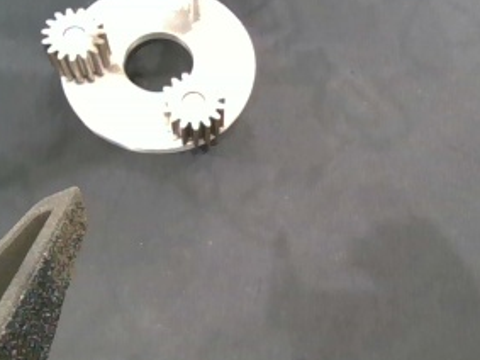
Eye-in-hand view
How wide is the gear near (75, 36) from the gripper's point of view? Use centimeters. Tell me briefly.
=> The physical width of the gear near (75, 36) comes out to 4 cm.
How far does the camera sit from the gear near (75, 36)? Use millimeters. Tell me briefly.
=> The z-distance from the camera to the gear near (75, 36) is 367 mm.
